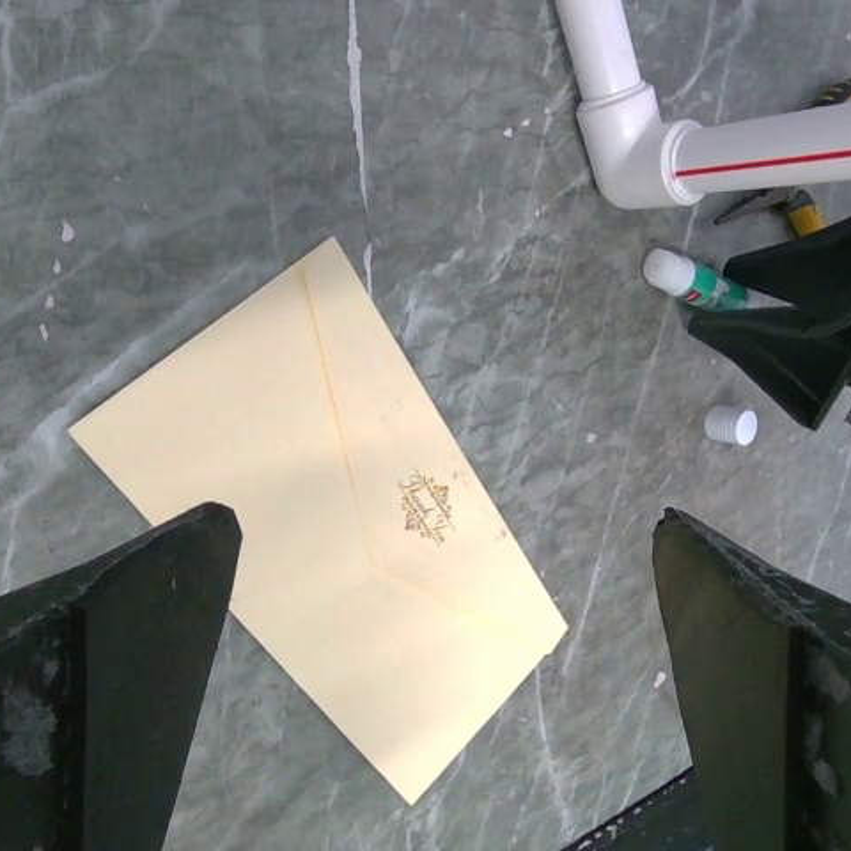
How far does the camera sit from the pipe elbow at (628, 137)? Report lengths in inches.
Roughly 12.4 inches.
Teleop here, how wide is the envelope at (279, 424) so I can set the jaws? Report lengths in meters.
Roughly 0.109 meters.
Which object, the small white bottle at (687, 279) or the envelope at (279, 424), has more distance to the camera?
The small white bottle.
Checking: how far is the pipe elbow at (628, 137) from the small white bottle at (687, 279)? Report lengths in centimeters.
Roughly 8.2 centimeters.
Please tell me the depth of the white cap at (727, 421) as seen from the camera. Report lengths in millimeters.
Roughly 415 millimeters.
